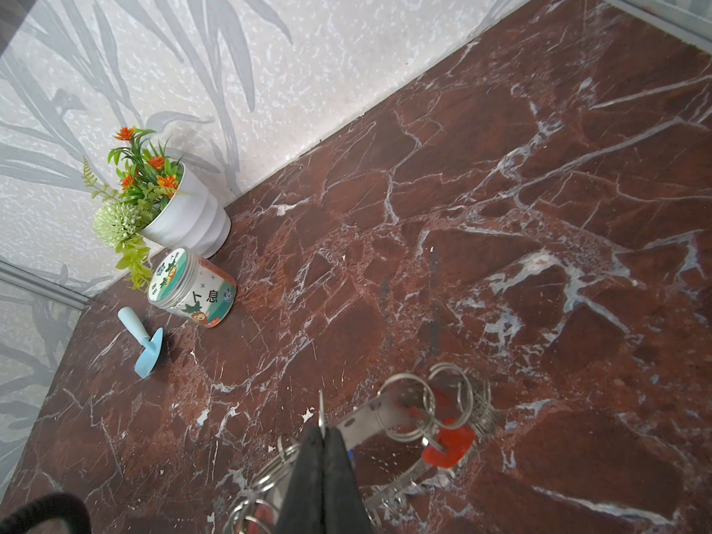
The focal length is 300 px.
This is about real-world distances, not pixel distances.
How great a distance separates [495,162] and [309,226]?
231 millimetres

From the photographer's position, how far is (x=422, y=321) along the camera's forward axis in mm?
282

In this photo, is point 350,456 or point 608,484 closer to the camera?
point 608,484

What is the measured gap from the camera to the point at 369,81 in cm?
49.5

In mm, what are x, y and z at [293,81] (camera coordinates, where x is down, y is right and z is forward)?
(-276, -102, 473)

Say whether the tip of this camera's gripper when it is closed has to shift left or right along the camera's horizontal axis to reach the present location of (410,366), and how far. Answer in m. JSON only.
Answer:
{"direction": "right", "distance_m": 0.058}

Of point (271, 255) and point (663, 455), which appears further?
point (271, 255)

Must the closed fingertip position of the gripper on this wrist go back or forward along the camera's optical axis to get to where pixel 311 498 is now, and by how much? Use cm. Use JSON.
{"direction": "back", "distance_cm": 2.9}

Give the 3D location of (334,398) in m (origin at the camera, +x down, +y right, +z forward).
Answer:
(0.117, -0.022, 0.285)

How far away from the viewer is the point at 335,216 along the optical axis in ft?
1.326

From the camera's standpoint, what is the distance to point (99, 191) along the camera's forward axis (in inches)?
15.99

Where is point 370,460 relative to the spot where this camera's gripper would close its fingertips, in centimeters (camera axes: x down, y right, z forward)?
(9.6, 2.3, 15.4)

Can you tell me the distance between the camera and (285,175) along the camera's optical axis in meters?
0.512

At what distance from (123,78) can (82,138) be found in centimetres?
14.3

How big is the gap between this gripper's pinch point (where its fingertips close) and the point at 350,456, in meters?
0.189

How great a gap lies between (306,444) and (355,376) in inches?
8.32

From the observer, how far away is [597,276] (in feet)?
0.789

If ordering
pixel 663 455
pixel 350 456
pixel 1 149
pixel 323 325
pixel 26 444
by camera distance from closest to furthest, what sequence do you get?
pixel 663 455 < pixel 350 456 < pixel 323 325 < pixel 1 149 < pixel 26 444

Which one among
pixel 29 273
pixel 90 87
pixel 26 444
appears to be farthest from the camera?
pixel 29 273

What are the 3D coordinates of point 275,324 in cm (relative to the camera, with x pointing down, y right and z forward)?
(6.7, -10.2, 36.3)

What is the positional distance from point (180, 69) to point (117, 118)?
0.142 m

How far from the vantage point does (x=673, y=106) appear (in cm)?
27.4

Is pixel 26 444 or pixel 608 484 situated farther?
pixel 26 444

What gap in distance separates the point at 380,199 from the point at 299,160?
0.206 meters

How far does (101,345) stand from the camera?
1.857 feet

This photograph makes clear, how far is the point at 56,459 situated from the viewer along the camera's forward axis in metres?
0.456

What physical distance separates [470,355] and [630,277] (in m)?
0.115
